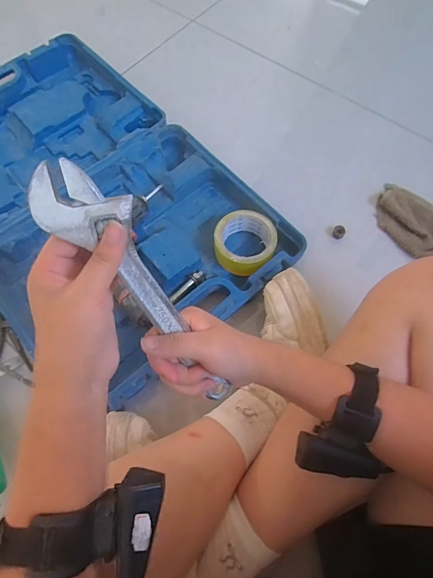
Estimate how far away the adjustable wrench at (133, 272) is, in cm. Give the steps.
Edge pixels: (29, 184), (230, 388)
Physical span across the line of sight ~ 23.2 cm
Span in pixels = sqrt((230 - 29)**2 + (388 - 184)**2) = 286 px
Focal length ~ 360 px
Depth = focal length * physical span / span in pixels = 360 * 23.2 / 286 = 29.2 cm
